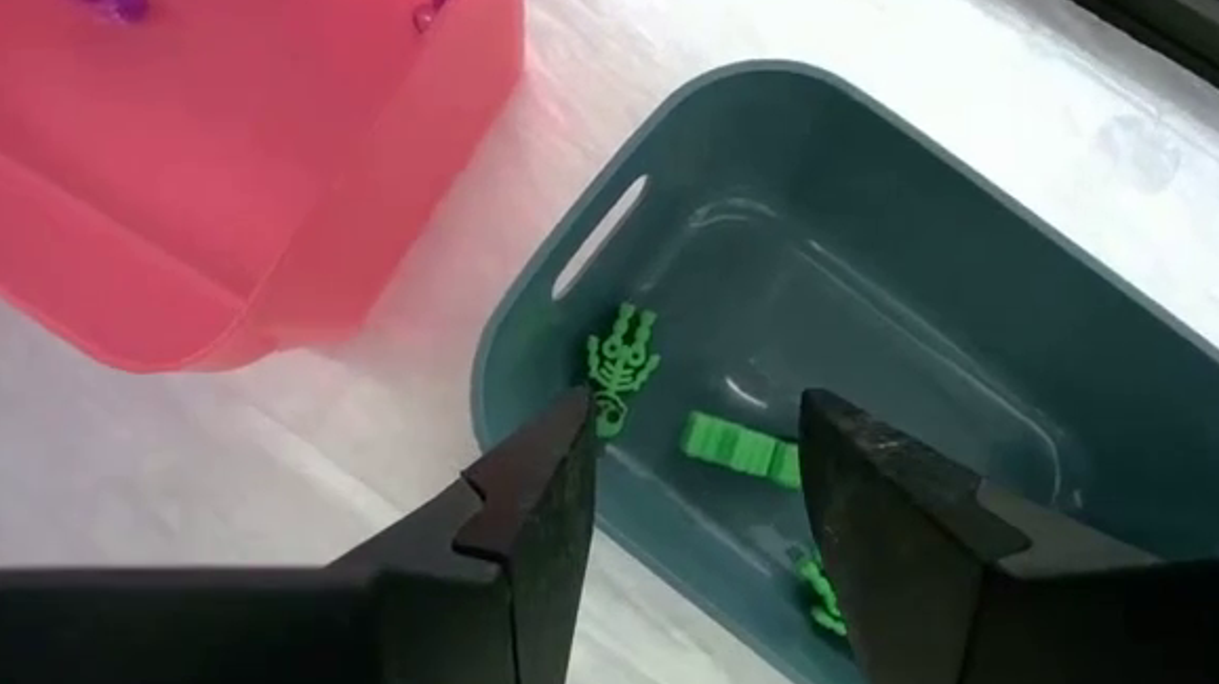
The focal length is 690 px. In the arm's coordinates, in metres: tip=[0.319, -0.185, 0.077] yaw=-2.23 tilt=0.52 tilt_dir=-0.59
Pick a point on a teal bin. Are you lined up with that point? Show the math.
Teal bin: at (1158, 388)
Going straight down, the gripper lands at: (701, 426)
Error right in the picture ≈ 0.095 m
Error up in the picture ≈ 0.008 m
Picture right, in the arm's axes = (cos(yaw), sin(yaw)) = (cos(-2.23), sin(-2.23)) = (-0.612, -0.790)
Picture up, in the arm's axes = (-sin(yaw), cos(yaw)) = (0.790, -0.612)
Move = error right × picture right + error up × picture up = 0.095 × (-0.612, -0.790) + 0.008 × (0.790, -0.612) = (-0.052, -0.080) m
New position = tip + move = (0.319, -0.185) + (-0.052, -0.080) = (0.267, -0.265) m
Distance to move = √((-0.052)² + (-0.080)²) = 0.095 m
Lined up (within 0.02 m)? 0.095 ≥ 0.02, so no
